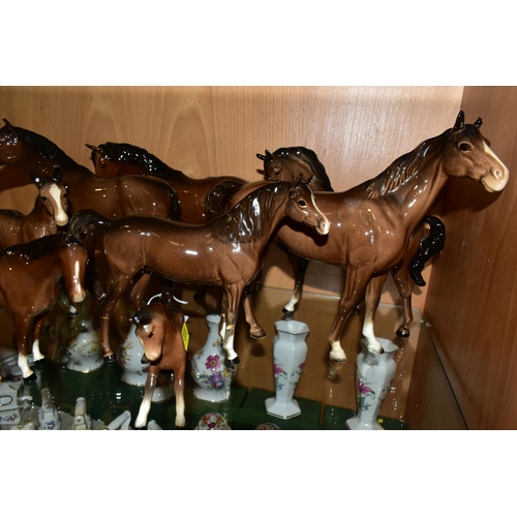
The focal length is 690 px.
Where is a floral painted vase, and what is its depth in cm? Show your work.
Location: (287, 366)
Endpoints: (281, 417), (293, 320)
Size in pixels = √((293 − 281)² + (417 − 320)²) = 98 px
Physical size ≈ 11.4 cm
Distance from the camera = focal length × physical size / size in pixels = 690 × 11.4 / 98 = 80.3 cm
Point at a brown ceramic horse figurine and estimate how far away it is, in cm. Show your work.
Location: (390, 217)
Endpoints: (330, 356), (481, 120)
Size in pixels = √((481 − 330)² + (356 − 120)²) = 280 px
Physical size ≈ 30.4 cm
Distance from the camera = focal length × physical size / size in pixels = 690 × 30.4 / 280 = 74.9 cm
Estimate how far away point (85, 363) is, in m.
0.86
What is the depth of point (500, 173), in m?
0.69
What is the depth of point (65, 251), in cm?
74.3
